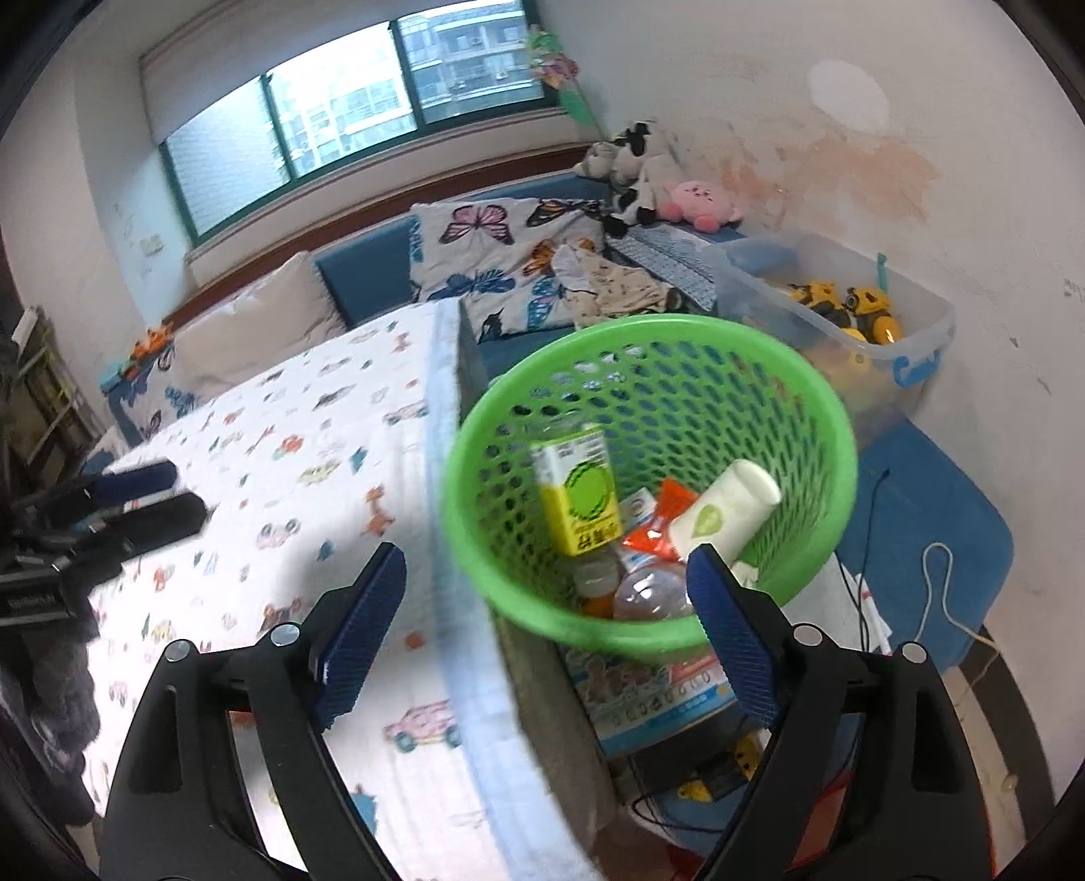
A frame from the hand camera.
Input: Which object lies further away from the lens, the orange wrapper @ (654, 524) or the white paper cup @ (724, 511)?
Output: orange wrapper
Input: Does the yellow-green labelled bottle @ (580, 497) measure less than 8 cm from side to side?
Output: Yes
Input: Using depth, how far is the white paper cup @ (724, 511) from the yellow-green labelled bottle @ (580, 497) (cm)? Number only.
Output: 11.6
